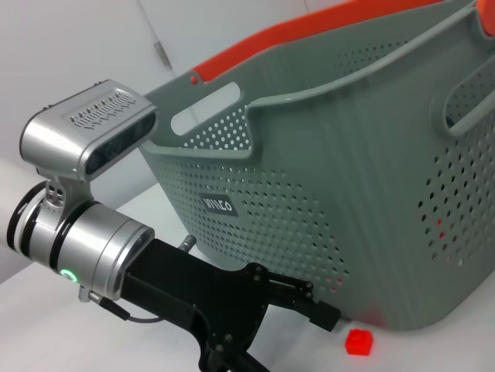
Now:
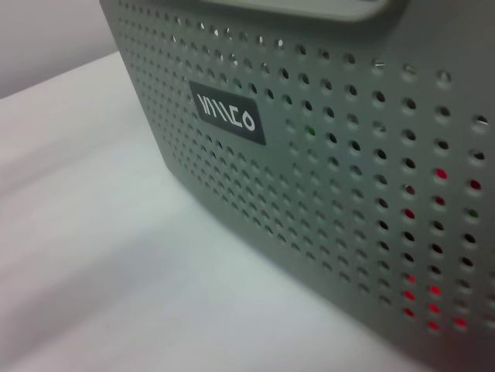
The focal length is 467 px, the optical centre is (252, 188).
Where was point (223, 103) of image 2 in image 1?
[215, 200]
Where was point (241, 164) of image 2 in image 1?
[232, 230]
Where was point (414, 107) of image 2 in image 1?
[280, 184]
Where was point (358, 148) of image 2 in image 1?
[271, 206]
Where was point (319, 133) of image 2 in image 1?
[256, 203]
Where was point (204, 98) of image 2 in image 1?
[206, 199]
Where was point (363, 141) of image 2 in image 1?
[271, 203]
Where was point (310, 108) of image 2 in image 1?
[249, 193]
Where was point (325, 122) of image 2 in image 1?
[256, 198]
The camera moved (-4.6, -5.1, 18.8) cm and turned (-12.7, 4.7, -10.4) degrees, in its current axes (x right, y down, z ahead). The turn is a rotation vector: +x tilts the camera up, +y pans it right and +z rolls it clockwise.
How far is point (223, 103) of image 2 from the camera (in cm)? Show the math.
Same point in image 1: (215, 200)
Lens distortion: small
Without the rotation = (215, 200) rotated by (12.7, -4.7, 10.4) degrees = (183, 85)
Disparity in x = 183 − 223 = -40 px
Pixels from centre = 183 − 252 = -69 px
Depth = (focal length × move right − pixels from centre × move ahead) / disparity = (467 × (-4.6) − (-69) × 18.8) / (-40) = (-2148.2 − (-1297.2)) / (-40) = -851 / (-40) = 21.3 cm
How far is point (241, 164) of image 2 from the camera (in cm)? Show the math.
Same point in image 1: (232, 230)
Lens distortion: small
Without the rotation = (232, 230) rotated by (12.7, -4.7, 10.4) degrees = (195, 119)
Disparity in x = 195 − 241 = -46 px
Pixels from centre = 195 − 252 = -57 px
Depth = (focal length × move right − pixels from centre × move ahead) / disparity = (467 × (-4.6) − (-57) × 18.8) / (-46) = (-2148.2 − (-1071.6)) / (-46) = -1076.6 / (-46) = 23.4 cm
